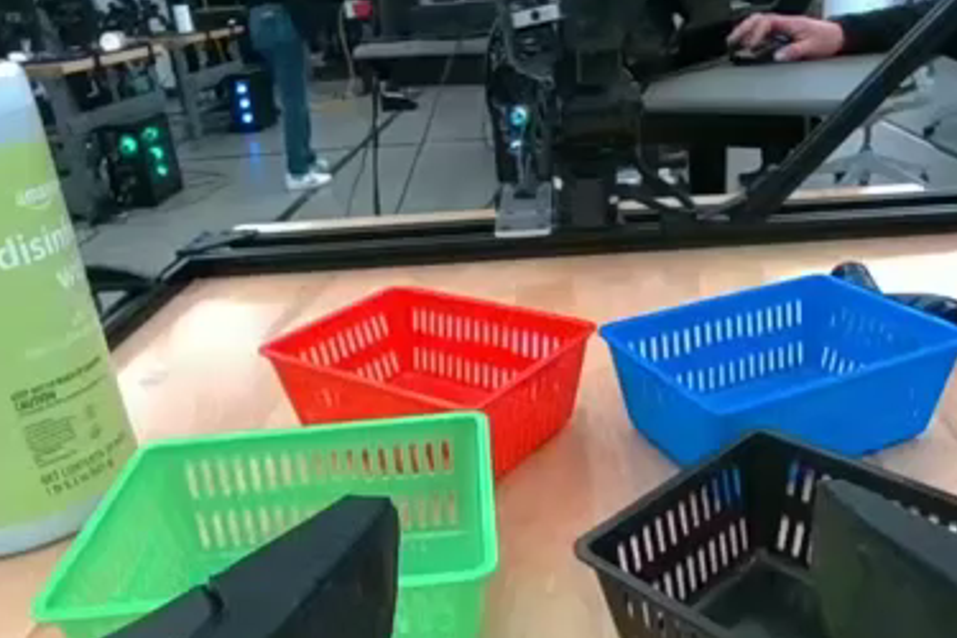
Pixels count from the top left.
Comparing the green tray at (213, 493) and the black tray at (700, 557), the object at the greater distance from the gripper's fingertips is the green tray.
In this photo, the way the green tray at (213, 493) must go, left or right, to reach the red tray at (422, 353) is right.
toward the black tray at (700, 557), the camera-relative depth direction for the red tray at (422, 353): closer
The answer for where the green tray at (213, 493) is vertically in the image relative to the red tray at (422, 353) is down.
